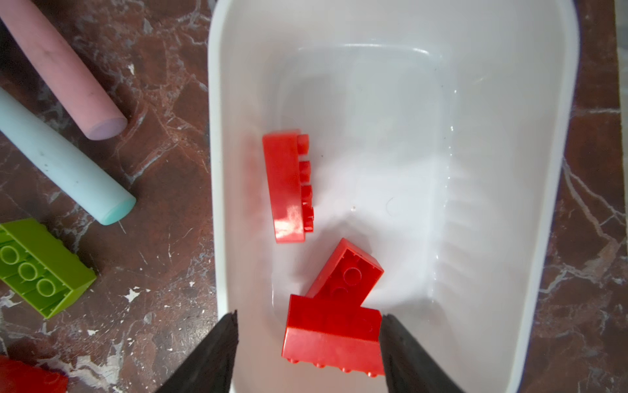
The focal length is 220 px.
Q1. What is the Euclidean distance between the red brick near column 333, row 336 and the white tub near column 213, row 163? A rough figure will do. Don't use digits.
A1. eleven centimetres

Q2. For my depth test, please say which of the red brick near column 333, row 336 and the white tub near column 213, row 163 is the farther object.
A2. the red brick

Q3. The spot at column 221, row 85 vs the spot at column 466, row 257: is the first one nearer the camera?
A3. yes

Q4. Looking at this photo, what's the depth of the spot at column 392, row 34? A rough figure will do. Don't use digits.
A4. fourteen centimetres

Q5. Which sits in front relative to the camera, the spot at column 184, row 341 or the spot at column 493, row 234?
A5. the spot at column 493, row 234

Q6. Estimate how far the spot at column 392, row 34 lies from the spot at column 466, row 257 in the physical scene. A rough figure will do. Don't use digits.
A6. fifteen centimetres

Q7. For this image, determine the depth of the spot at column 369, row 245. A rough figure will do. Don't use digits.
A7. seventeen centimetres

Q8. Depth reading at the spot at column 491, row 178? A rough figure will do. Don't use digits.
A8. thirteen centimetres

